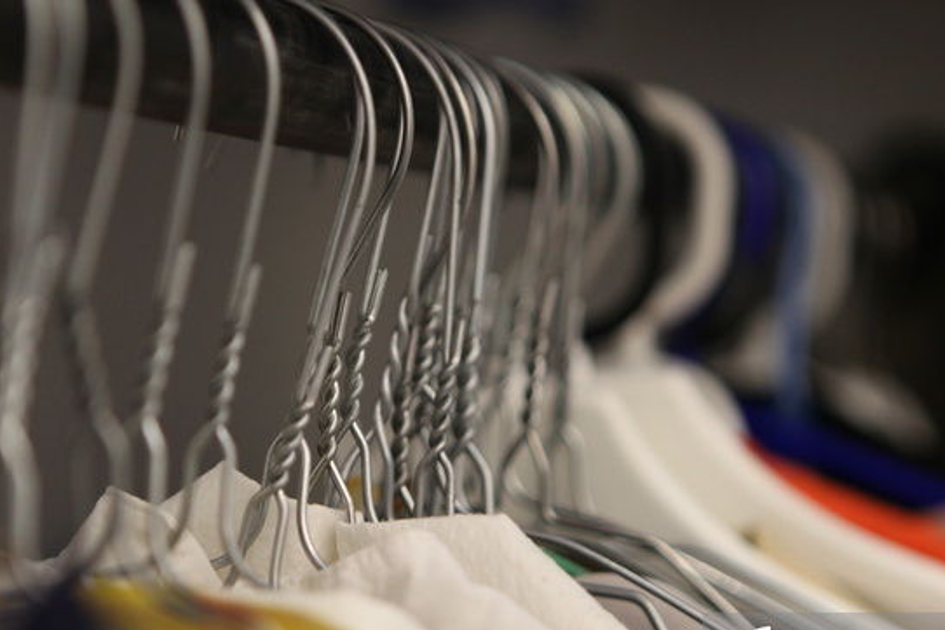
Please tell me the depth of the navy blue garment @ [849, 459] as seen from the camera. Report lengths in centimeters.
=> Approximately 58.1 centimeters.
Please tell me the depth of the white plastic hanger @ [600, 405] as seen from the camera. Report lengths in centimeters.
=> Approximately 51.4 centimeters.
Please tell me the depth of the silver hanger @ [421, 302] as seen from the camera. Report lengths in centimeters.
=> Approximately 41.1 centimeters.
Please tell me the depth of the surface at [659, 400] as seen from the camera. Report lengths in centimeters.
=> Approximately 53.8 centimeters.
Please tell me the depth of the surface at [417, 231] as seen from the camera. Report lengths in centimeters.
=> Approximately 41.4 centimeters.
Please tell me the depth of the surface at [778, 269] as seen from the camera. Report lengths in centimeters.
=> Approximately 59.8 centimeters.
